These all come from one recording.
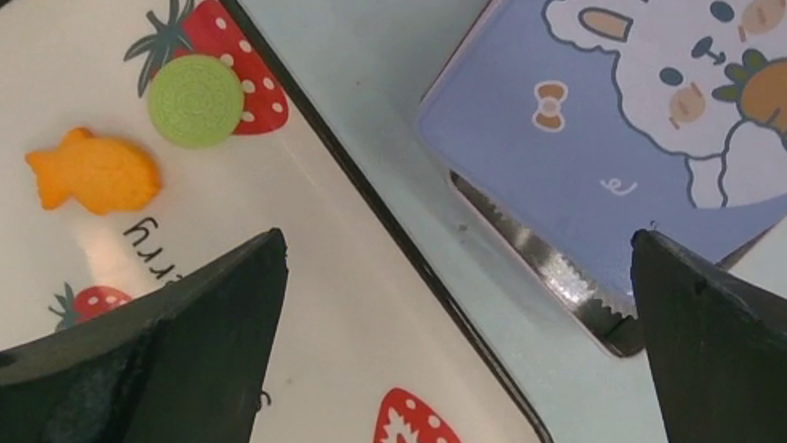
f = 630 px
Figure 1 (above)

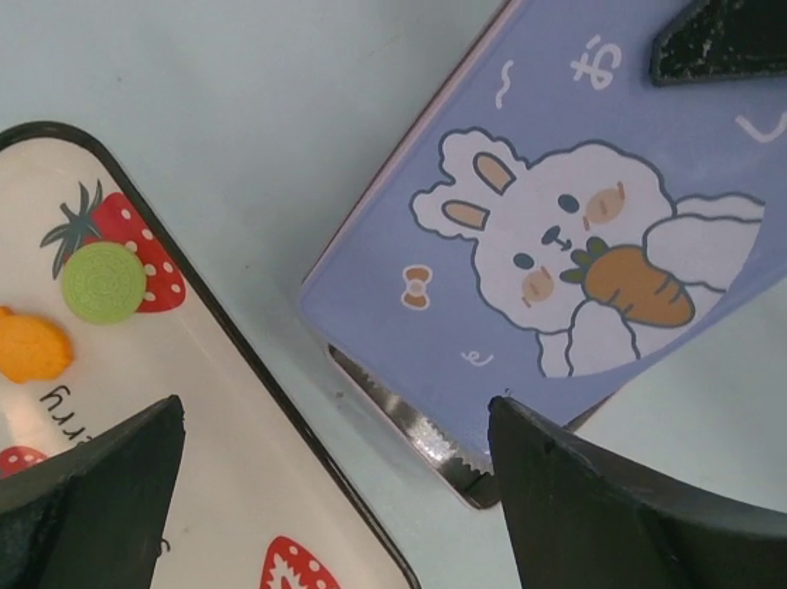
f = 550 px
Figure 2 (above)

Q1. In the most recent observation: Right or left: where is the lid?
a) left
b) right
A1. b

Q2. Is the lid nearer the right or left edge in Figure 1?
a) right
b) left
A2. a

